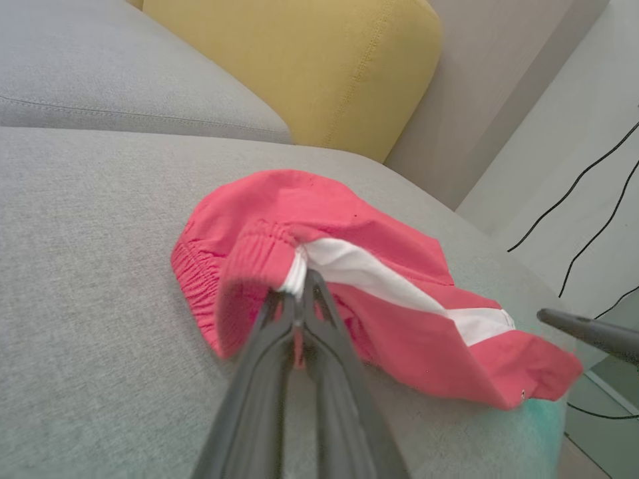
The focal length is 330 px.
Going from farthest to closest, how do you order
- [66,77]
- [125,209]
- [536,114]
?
1. [536,114]
2. [66,77]
3. [125,209]

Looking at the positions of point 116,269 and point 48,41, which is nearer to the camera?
point 116,269

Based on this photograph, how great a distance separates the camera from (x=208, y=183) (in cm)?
29.7

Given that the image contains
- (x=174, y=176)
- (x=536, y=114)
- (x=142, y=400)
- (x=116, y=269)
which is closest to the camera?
(x=142, y=400)

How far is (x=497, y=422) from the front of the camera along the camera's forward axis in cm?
23.6

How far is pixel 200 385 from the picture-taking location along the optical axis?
0.15 meters

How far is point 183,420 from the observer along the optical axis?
13.4 centimetres

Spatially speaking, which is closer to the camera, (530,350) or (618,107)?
(530,350)

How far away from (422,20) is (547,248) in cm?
71.1

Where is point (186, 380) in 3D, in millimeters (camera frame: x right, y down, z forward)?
(-63, 68, 148)

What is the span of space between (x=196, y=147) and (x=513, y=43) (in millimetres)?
775

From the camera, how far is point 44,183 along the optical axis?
8.23 inches

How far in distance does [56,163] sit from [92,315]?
15.6 centimetres

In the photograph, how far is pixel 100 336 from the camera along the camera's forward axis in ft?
0.47

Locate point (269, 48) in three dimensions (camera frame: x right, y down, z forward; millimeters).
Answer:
(-115, -444, 764)

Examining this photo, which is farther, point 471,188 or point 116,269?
point 471,188

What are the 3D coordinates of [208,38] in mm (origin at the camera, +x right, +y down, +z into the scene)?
(-305, -555, 889)

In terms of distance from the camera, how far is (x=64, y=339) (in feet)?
0.45

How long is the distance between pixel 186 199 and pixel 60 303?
0.13 meters

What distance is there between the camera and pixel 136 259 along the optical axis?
18.9 centimetres

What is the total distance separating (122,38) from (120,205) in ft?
2.16

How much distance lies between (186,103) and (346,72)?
1.096 ft

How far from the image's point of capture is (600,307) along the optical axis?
0.92 meters
